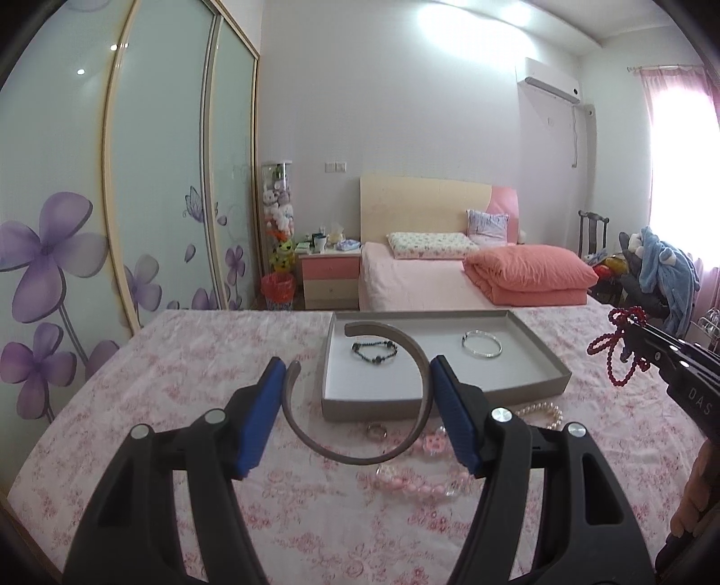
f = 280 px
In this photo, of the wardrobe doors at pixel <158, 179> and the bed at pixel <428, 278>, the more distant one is the bed.
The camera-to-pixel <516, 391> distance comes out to 27.6 cm.
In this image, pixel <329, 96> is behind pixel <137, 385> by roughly 159.2 cm.
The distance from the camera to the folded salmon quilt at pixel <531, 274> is 117.1 cm.
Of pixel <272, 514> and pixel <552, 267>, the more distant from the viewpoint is pixel <552, 267>.
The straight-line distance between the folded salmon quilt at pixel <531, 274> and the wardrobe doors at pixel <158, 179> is 178.9 cm.
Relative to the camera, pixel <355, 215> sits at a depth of 229.0 cm.
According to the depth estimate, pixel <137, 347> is 38.6 cm from the camera.
